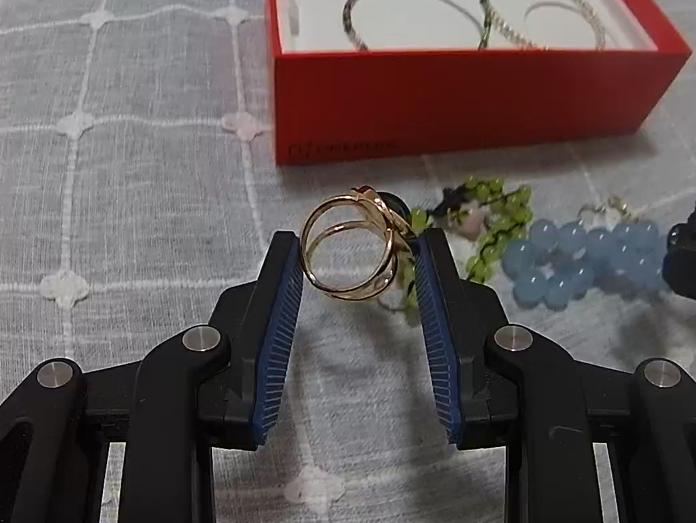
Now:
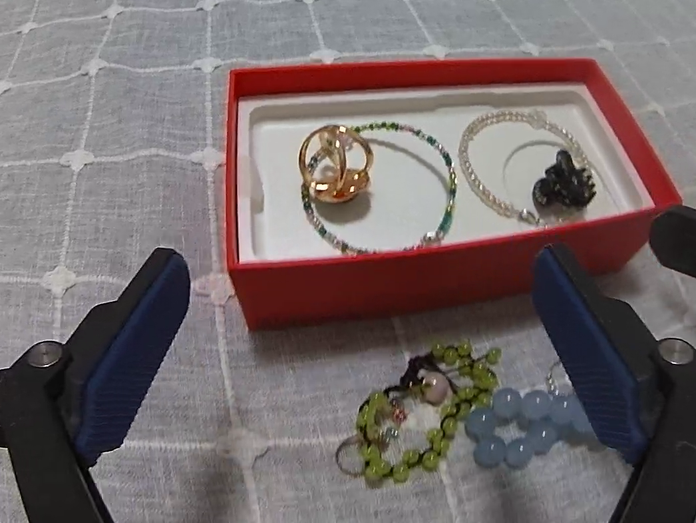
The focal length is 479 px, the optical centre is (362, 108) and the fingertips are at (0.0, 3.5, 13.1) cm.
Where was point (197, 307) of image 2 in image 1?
[223, 143]
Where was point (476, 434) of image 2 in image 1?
[515, 270]
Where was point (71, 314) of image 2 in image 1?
[87, 155]
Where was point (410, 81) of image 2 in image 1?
out of view
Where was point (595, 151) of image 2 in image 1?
[606, 18]
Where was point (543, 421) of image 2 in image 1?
[581, 258]
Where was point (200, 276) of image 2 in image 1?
[226, 113]
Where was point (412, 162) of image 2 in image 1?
[441, 5]
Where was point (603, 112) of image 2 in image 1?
out of view
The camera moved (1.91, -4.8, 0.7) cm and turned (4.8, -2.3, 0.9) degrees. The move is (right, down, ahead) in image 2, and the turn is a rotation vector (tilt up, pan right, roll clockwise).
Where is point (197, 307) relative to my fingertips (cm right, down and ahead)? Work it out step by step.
Same point in image 1: (223, 143)
Lens distortion: too large to triangulate
Depth by eye ≈ 16.3 cm
Right of the camera ≈ -6.2 cm
Down from the camera ≈ 7.6 cm
From the fingertips = (right, down, depth) - fingertips = (-6.2, 7.6, 16.3) - (0.0, 3.5, 13.1) = (-6.2, 4.1, 3.2) cm
Between the fingers? no
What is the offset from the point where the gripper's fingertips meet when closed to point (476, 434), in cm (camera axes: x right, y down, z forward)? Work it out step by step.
Same point in image 1: (515, 270)
Lens distortion: too large to triangulate
Depth by eye ≈ 13.6 cm
Right of the camera ≈ 4.0 cm
Down from the camera ≈ 11.4 cm
From the fingertips = (right, down, depth) - fingertips = (4.0, 11.4, 13.6) - (0.0, 3.5, 13.1) = (4.0, 7.9, 0.5) cm
Between the fingers? no
